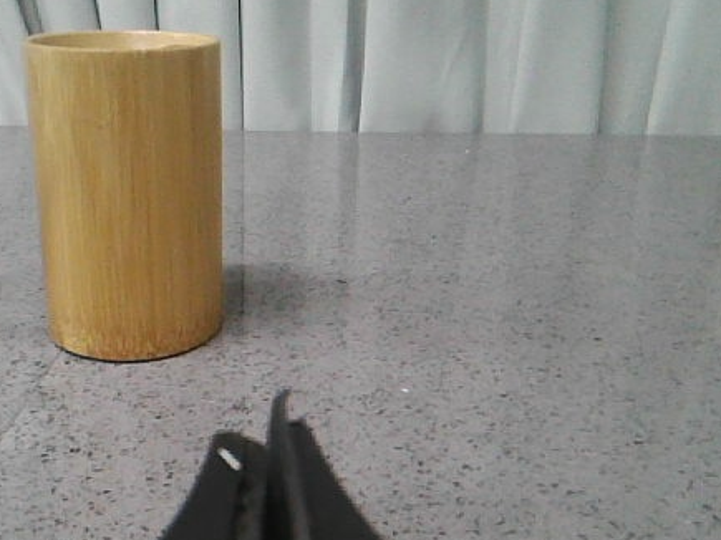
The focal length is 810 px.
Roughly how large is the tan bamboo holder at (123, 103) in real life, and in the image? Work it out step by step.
True span ~ 14.9 cm
Edges: (122, 32), (129, 360)
Span in the image = sqrt((129 - 122)**2 + (360 - 32)**2) = 328 px
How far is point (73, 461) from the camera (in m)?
0.28
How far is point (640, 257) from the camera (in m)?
0.46
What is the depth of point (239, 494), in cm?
9.3
